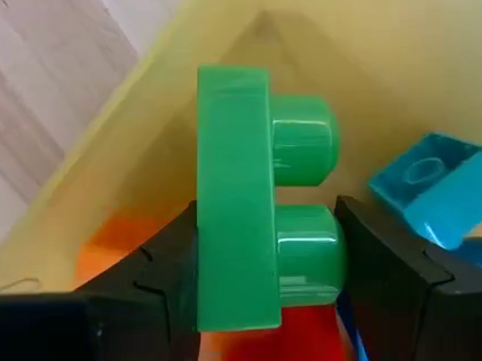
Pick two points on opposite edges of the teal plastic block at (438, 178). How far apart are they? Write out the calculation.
True size ≈ 3.5 cm
Opposite edges: (413, 146), (476, 227)
Size in the image = √((476 − 413)² + (227 − 146)²) = 103 px
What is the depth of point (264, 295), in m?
0.084
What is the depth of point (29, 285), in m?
0.148
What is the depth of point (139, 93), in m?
0.132
